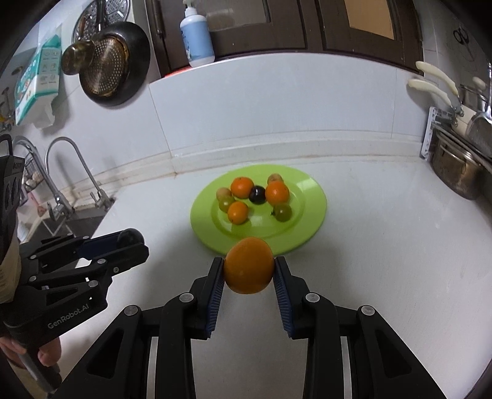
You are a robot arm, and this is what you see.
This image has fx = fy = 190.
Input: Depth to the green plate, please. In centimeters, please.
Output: 28.3 cm
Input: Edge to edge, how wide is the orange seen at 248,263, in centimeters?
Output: 2.9 cm
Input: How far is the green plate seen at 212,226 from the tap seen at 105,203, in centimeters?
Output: 37.8 cm
